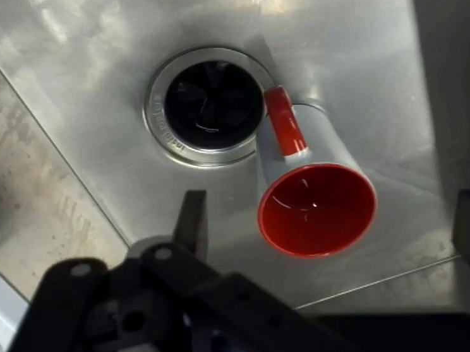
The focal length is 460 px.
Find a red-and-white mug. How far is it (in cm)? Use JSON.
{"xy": [318, 199], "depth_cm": 38.5}
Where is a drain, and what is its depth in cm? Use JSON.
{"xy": [211, 82], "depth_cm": 42.0}
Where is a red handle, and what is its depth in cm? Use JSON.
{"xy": [278, 103], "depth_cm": 32.7}
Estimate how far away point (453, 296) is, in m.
0.562
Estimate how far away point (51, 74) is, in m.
0.368
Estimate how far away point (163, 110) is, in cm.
40.3
